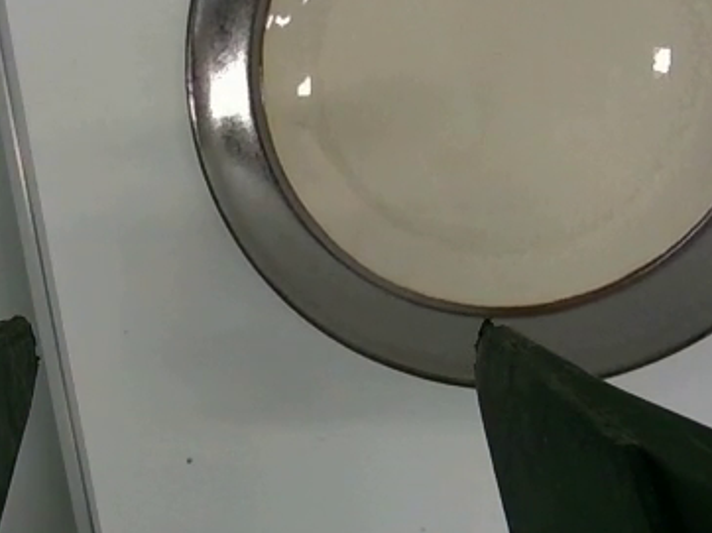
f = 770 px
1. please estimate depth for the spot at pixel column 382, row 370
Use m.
roughly 0.322 m
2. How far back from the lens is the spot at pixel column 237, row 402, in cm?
roughly 34.7 cm
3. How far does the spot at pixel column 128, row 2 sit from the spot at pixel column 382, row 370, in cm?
roughly 19.2 cm
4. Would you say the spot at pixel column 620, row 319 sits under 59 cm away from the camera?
yes
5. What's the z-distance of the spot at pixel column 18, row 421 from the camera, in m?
roughly 0.136 m
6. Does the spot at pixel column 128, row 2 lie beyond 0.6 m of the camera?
no
